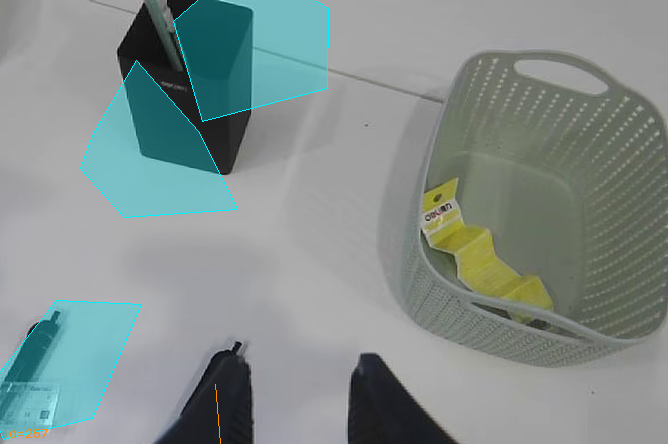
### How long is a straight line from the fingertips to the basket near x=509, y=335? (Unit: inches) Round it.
Roughly 10 inches.

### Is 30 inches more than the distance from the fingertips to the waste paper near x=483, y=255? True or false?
True.

